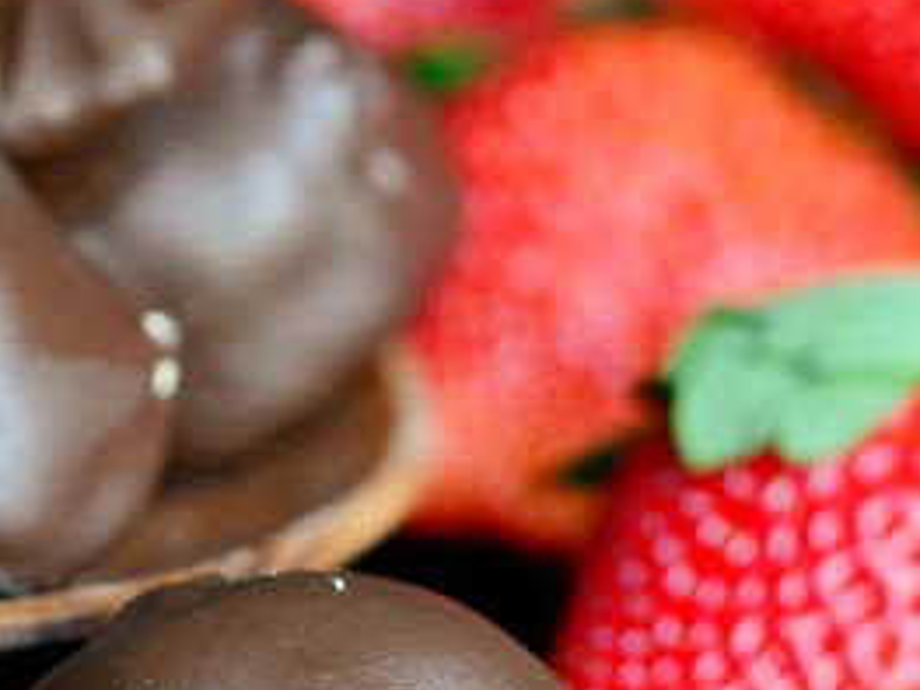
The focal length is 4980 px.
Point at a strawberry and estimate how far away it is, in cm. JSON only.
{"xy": [624, 246], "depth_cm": 32.1}
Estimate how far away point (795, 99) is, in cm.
33.2
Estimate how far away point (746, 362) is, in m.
0.28
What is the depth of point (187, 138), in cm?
29.2
